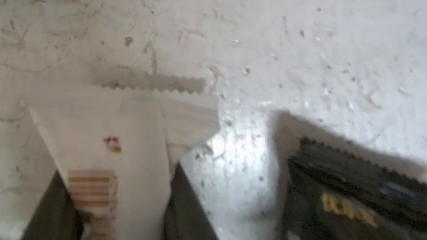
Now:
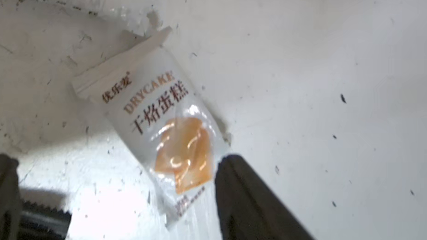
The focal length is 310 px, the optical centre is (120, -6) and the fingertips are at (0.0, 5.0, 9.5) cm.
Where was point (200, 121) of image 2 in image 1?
out of view
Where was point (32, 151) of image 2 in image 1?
[387, 105]
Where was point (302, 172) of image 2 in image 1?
out of view
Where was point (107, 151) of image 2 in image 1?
out of view
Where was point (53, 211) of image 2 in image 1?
[421, 185]
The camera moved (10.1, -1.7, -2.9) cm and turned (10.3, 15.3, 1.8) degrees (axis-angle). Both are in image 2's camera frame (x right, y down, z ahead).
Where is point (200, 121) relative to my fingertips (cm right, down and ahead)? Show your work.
Same point in image 1: out of view, so can't triangulate
Depth by eye ≈ 14.5 cm
Right of the camera ≈ 3.8 cm
Down from the camera ≈ 5.6 cm
From the fingertips = (right, down, depth) − fingertips = (3.8, 5.6, 14.5) − (0.0, 5.0, 9.5) = (3.8, 0.6, 5.0) cm
If I closed now, would that point be between the fingertips? no
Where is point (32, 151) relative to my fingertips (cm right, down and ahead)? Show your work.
Same point in image 1: (387, 105)
Lens distortion: small
Corrected for the turn = (387, 105) rotated by (-10.3, -15.3, -1.8) degrees = (284, 140)
Shift in x = 284 − 32 = 252 px
Pixels from centre = 284 − 120 = 164 px
Depth = (focal length × move right − pixels from centre × move ahead) / shift = (310 × 10.1 − 164 × (-2.9)) / 252 = (3131 − (-475.6)) / 252 = 3606.6 / 252 = 14.3 cm
Right of the camera ≈ -4.0 cm
Down from the camera ≈ 6.8 cm
From the fingertips = (right, down, depth) − fingertips = (-4.0, 6.8, 14.3) − (0.0, 5.0, 9.5) = (-4.0, 1.8, 4.8) cm
If I closed now, would that point be between the fingertips? no
